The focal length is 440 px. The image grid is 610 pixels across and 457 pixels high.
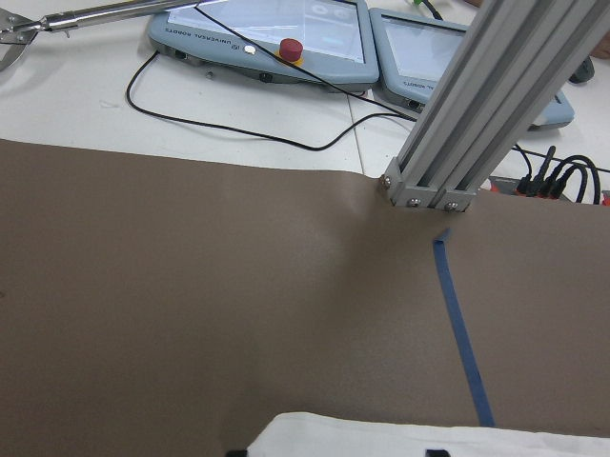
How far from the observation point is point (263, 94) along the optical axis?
0.559 meters

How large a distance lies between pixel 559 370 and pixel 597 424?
36 mm

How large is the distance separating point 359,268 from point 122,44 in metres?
0.450

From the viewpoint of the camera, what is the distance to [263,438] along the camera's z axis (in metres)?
0.224

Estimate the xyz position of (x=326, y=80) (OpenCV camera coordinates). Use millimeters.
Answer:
(27, -192, 566)

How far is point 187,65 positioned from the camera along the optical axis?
55.9 centimetres

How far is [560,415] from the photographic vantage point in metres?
0.275

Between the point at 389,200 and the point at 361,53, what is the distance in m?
0.349

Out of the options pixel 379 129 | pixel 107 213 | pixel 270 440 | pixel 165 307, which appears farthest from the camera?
pixel 379 129

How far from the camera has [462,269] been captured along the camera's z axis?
326mm

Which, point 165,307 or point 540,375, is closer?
point 165,307

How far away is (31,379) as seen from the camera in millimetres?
218

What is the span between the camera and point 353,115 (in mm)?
578

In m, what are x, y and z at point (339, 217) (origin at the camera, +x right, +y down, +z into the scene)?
(0.025, -0.010, 0.328)

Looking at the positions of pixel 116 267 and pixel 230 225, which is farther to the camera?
pixel 230 225

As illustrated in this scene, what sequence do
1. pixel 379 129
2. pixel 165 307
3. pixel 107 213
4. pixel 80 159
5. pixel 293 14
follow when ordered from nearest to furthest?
pixel 165 307, pixel 107 213, pixel 80 159, pixel 379 129, pixel 293 14

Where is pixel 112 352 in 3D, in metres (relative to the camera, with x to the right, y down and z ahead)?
(-0.102, 0.065, 0.235)

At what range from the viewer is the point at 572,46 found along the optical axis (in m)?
0.243

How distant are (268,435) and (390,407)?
73mm

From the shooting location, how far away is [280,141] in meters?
0.517

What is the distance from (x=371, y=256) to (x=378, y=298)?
0.033 m

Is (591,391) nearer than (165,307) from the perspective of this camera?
No

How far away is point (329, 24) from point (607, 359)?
544 millimetres
